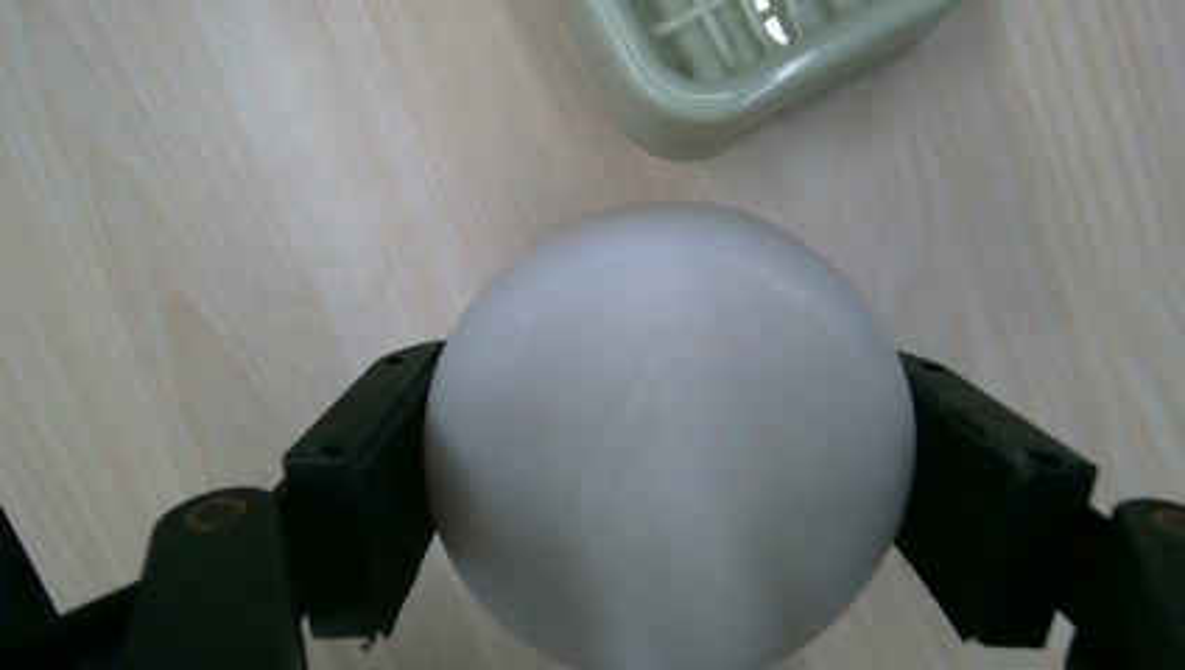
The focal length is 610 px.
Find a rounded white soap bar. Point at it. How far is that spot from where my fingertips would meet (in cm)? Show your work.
Where the fingertips would meet: pixel (639, 370), depth ≈ 11.2 cm
Rounded white soap bar: pixel (669, 436), depth ≈ 6.8 cm
Forward = object depth − fingertip depth = 6.8 − 11.2 = -4.4 cm
Right of the fingertips ≈ 0.0 cm
Down from the fingertips ≈ 0.5 cm
Distance = √(forward² + right² + down²) = √((-4.4)² + 0.0² + 0.5²) = 4.4 cm
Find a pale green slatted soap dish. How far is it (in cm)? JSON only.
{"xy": [702, 62], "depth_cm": 13.2}
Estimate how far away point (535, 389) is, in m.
0.070
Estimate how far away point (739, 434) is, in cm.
6.8
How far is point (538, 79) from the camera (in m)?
0.151
